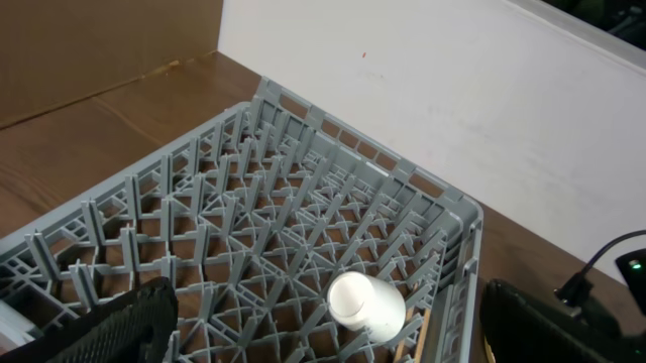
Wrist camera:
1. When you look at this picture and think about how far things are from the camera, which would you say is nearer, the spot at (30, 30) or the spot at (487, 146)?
spot at (30, 30)
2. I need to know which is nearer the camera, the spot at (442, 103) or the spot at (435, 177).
spot at (435, 177)
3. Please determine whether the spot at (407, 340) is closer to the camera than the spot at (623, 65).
yes
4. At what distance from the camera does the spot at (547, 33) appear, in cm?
54.3
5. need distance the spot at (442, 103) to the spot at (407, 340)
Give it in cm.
46.0
